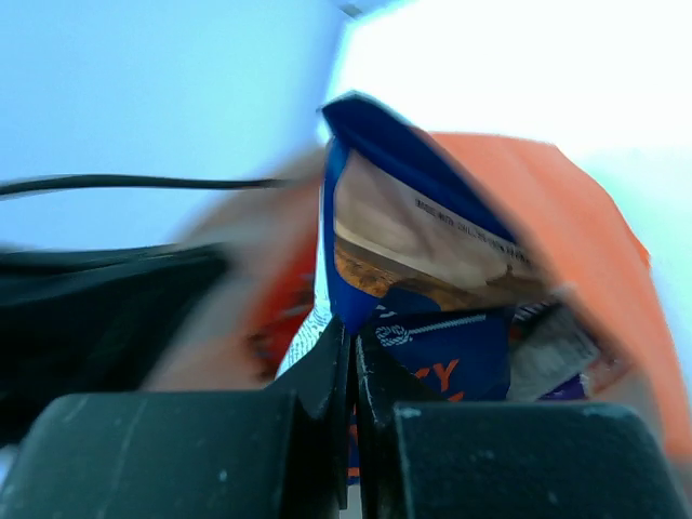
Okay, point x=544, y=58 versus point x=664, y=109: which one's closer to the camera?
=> point x=664, y=109
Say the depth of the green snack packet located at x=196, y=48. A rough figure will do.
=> not visible
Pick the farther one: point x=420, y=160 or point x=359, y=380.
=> point x=420, y=160
